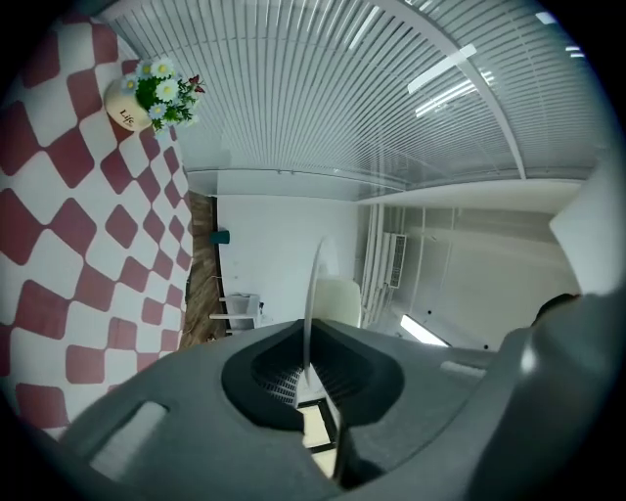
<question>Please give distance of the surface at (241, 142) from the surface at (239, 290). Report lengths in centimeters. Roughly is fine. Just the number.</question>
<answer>245</answer>
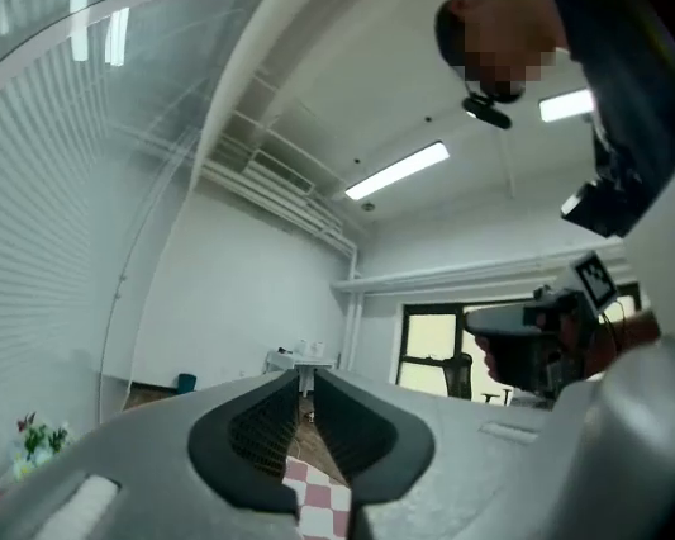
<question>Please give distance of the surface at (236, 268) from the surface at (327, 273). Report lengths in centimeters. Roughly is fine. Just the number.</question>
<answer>178</answer>
